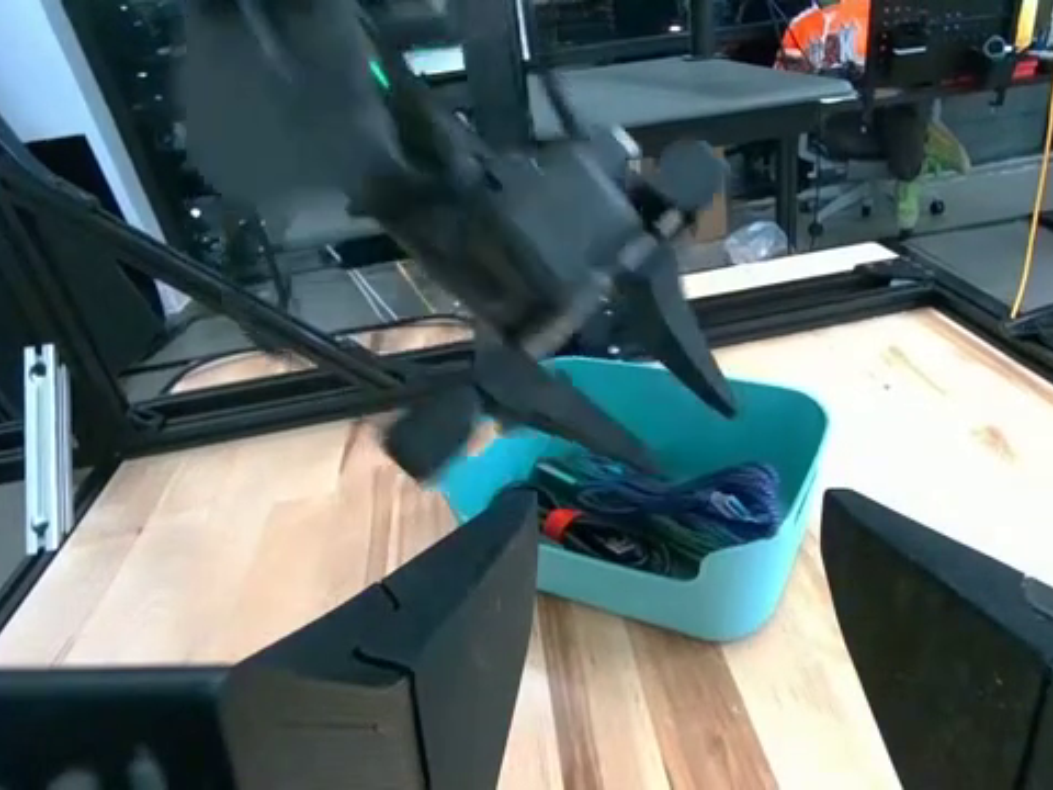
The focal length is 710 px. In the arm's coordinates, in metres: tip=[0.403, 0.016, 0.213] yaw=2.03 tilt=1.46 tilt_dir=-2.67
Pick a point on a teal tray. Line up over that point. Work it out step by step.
Teal tray: at (751, 560)
Spot straight below the gripper: below the image
Gap right in the image: about 0.031 m
Gap up in the image: about 0.160 m
Image right, in the arm's axes = (cos(yaw), sin(yaw)) = (cos(2.03), sin(2.03)) = (-0.443, 0.896)
Image up, in the arm's axes = (-sin(yaw), cos(yaw)) = (-0.896, -0.443)
Move = gap right * image right + gap up * image up = 0.031 * (-0.443, 0.896) + 0.160 * (-0.896, -0.443) = (-0.157, -0.043) m
Goal = tip + move = (0.403, 0.016) + (-0.157, -0.043) = (0.246, -0.027) m
Distance to move = sqrt((-0.157)^2 + (-0.043)^2) = 0.163 m
Lined up before moving (within 0.02 m)? 0.163 >= 0.02, so no
